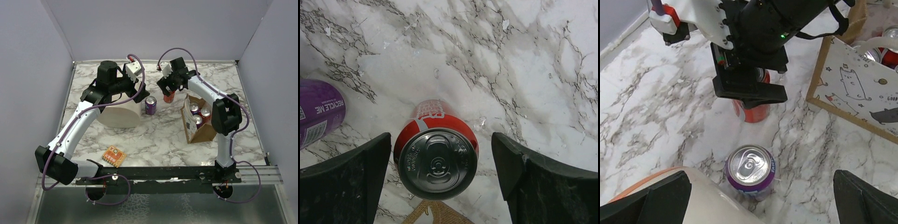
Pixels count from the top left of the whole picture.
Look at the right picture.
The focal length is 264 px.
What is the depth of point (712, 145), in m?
0.459
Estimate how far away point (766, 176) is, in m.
0.327
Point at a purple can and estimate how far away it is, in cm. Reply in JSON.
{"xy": [750, 173], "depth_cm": 32.7}
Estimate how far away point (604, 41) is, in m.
0.522
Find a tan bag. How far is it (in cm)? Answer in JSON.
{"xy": [879, 103], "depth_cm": 39.5}
